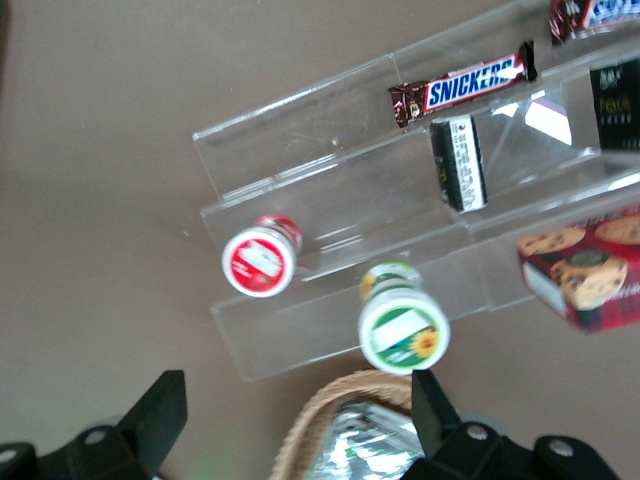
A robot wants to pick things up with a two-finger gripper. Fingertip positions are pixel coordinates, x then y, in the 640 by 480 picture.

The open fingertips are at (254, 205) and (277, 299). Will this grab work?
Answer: Yes

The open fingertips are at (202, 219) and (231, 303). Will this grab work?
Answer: No

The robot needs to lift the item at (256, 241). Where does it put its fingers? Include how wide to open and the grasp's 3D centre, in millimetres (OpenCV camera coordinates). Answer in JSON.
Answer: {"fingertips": [[228, 226], [302, 280]], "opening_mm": 79, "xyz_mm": [-50, 11, 332]}

